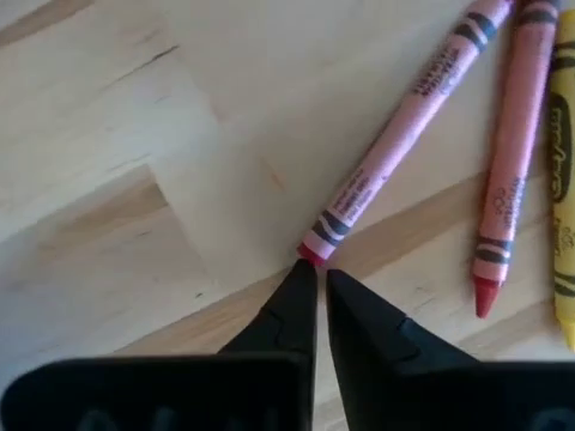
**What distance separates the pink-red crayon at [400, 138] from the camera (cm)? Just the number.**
10.0

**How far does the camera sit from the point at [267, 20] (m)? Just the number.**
0.097

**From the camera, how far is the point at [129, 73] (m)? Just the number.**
0.100

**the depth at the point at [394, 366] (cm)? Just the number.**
5.9

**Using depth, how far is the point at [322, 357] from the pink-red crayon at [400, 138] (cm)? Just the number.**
6.6

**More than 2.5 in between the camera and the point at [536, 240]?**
yes

